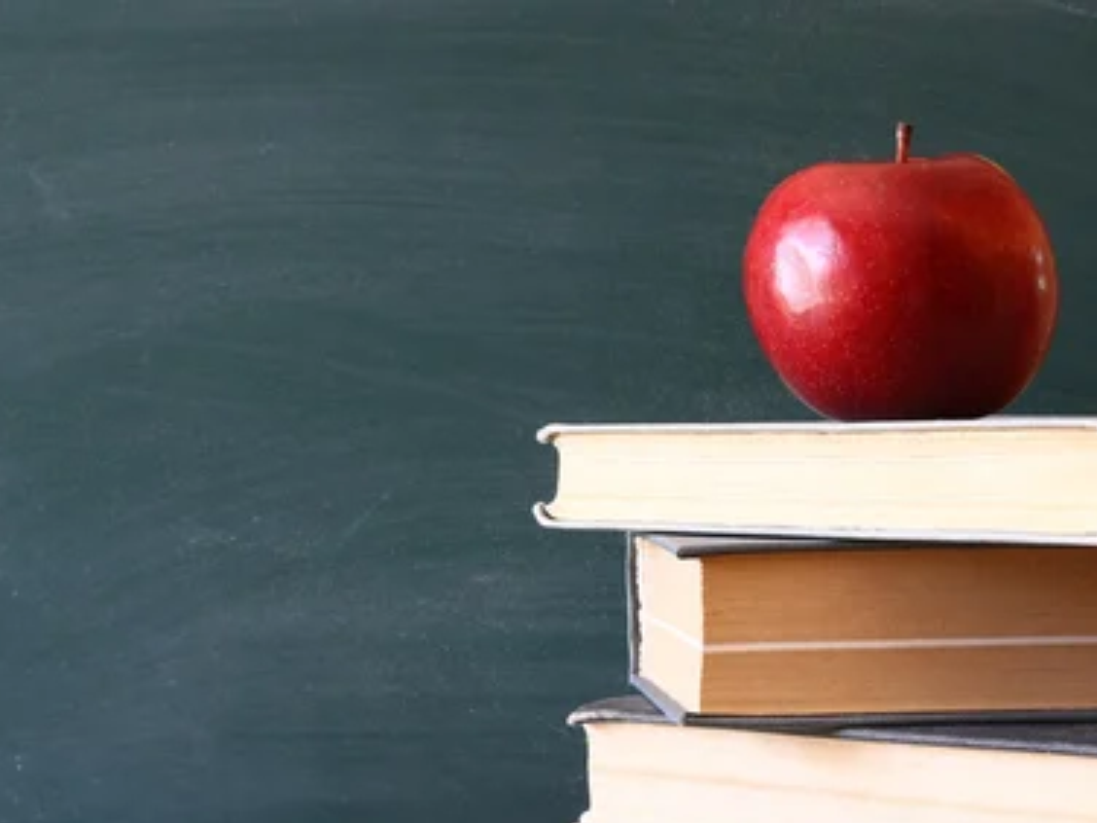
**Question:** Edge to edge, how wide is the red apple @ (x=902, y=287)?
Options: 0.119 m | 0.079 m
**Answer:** 0.079 m

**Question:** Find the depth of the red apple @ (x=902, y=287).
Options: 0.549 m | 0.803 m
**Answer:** 0.803 m

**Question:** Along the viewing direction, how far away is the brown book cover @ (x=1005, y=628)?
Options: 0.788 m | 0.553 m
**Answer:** 0.788 m

